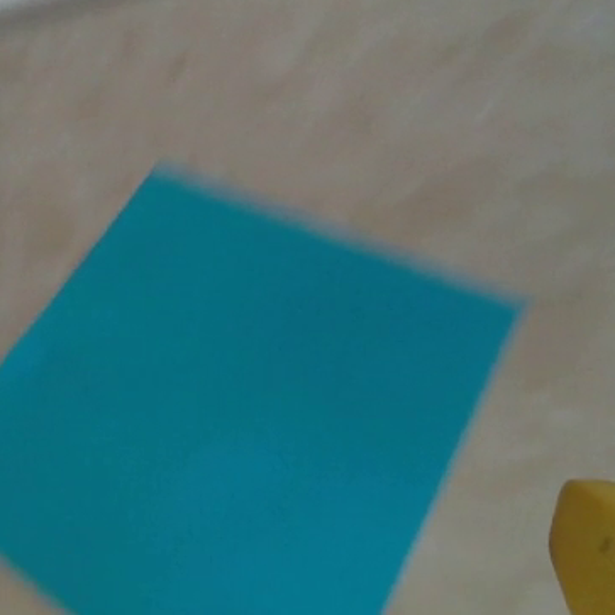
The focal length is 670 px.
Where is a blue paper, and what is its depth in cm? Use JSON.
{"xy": [205, 454], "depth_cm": 27.3}
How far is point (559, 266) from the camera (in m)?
0.28
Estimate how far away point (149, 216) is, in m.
0.35
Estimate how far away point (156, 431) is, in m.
0.28
